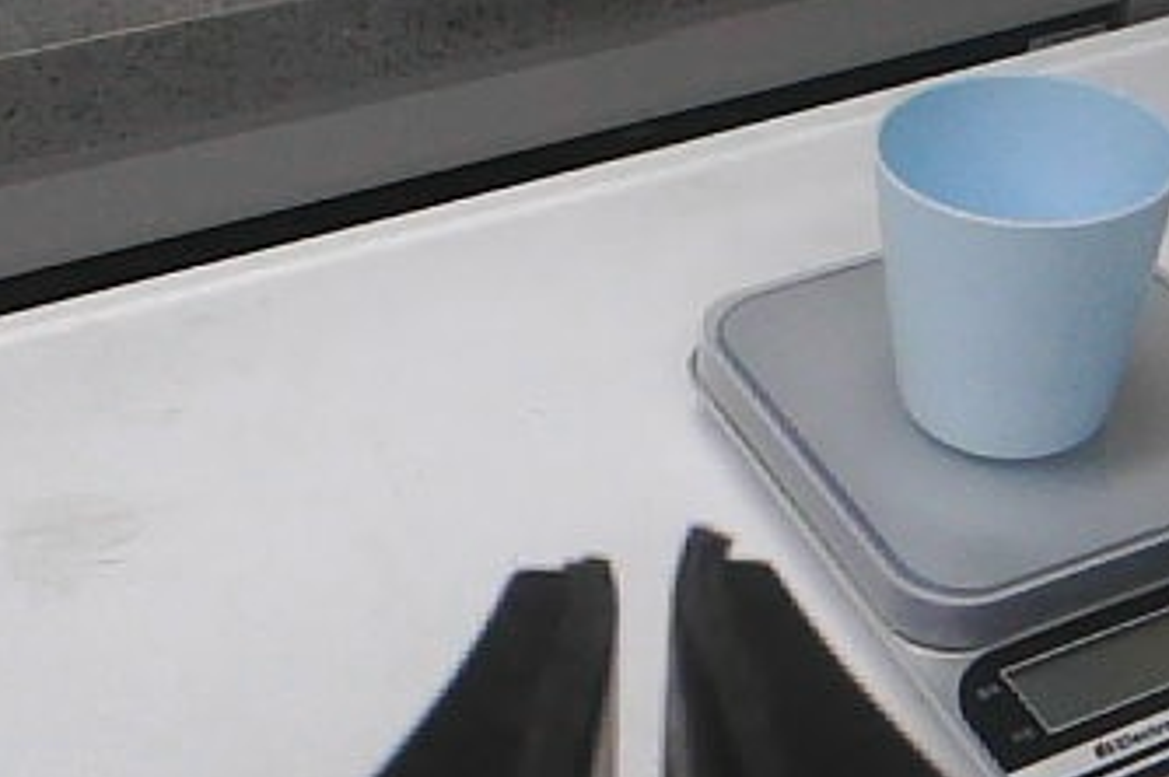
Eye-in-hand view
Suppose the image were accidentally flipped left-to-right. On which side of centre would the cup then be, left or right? Left.
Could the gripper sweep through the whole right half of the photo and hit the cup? Yes.
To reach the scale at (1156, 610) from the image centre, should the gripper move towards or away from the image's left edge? Away from.
